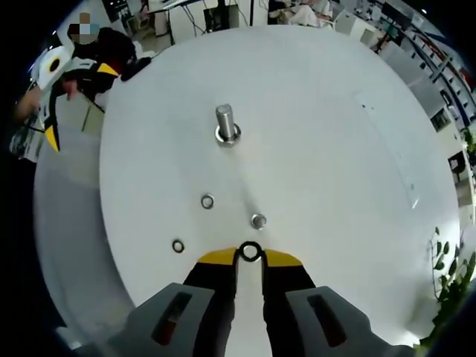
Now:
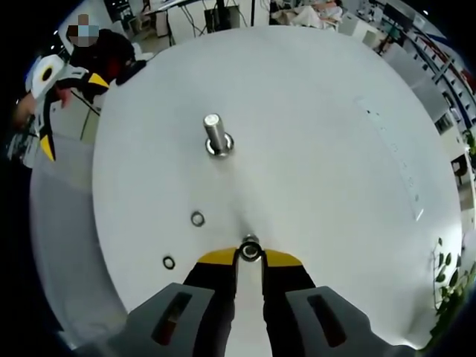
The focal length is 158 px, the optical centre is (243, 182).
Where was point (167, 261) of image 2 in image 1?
[176, 245]
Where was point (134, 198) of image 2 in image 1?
[144, 185]
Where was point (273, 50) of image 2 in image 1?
[274, 49]
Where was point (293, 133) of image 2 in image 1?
[294, 124]
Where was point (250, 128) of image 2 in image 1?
[255, 119]
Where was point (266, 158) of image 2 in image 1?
[270, 146]
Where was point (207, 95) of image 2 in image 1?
[214, 89]
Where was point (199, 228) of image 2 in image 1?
[209, 211]
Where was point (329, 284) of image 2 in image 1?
[332, 266]
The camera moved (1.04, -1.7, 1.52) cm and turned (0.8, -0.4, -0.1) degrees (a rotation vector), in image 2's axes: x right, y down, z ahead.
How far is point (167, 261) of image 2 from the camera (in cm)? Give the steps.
In image 1: (176, 245)
Lens distortion: too large to triangulate
Depth by eye ≈ 17.2 cm
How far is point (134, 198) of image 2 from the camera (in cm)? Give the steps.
In image 1: (144, 185)
Lens distortion: too large to triangulate
Depth by eye ≈ 19.6 cm
